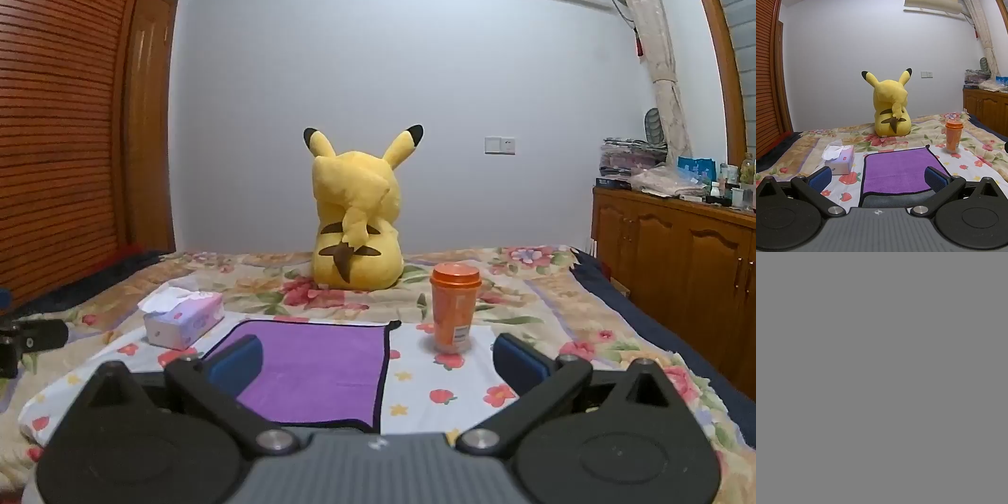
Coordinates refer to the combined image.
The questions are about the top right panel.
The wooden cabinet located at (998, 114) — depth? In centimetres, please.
around 123.7 cm
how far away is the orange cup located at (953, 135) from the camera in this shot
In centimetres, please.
around 56.5 cm
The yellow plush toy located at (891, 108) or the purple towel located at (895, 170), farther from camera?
the yellow plush toy
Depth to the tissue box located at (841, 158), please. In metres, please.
around 0.512 m
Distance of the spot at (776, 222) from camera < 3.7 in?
yes
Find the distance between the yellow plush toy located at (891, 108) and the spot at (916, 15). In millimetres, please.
around 1704 mm
